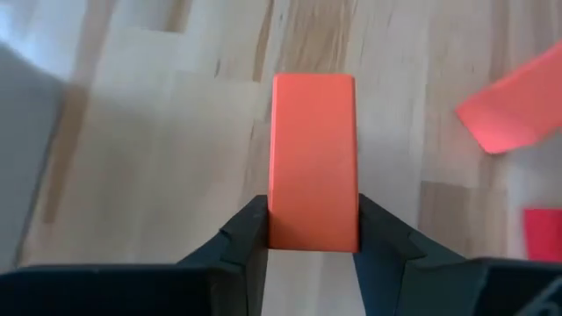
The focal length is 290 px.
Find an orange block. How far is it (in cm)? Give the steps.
Pixel: (313, 196)
Endpoints: (313, 75), (313, 250)
Size in pixels = 250 - 75 = 175 px
Real size: about 5.8 cm
Distance = focal length * real size / size in pixels = 290 * 5.8 / 175 = 9.6 cm
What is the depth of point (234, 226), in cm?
7.8
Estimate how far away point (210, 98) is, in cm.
15.1
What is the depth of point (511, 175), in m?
0.141
